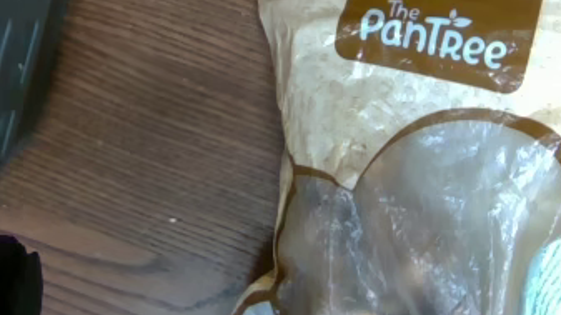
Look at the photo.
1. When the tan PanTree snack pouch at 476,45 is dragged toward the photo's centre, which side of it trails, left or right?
right
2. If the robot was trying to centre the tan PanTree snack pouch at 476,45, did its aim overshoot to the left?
yes
